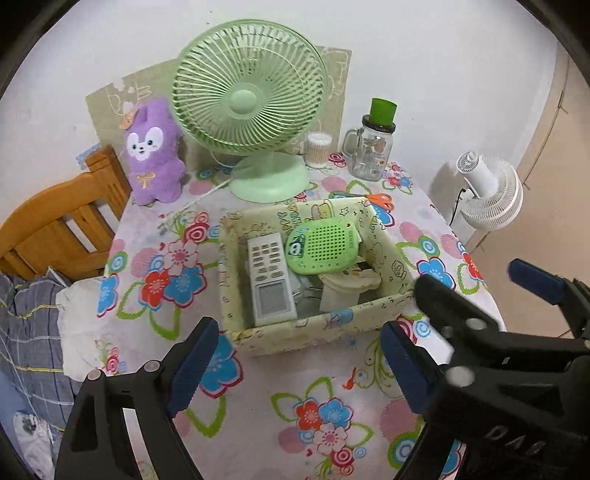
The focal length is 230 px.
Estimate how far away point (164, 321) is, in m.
0.275
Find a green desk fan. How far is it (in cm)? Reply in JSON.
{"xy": [250, 82], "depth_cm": 20.1}
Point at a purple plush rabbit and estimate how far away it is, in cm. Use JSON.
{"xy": [152, 135], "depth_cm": 32.2}
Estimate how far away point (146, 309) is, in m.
0.281
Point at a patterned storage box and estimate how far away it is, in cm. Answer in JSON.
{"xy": [249, 224], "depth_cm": 27.8}
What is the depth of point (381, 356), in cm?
26.3
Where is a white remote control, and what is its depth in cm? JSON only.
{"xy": [273, 304], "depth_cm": 23.5}
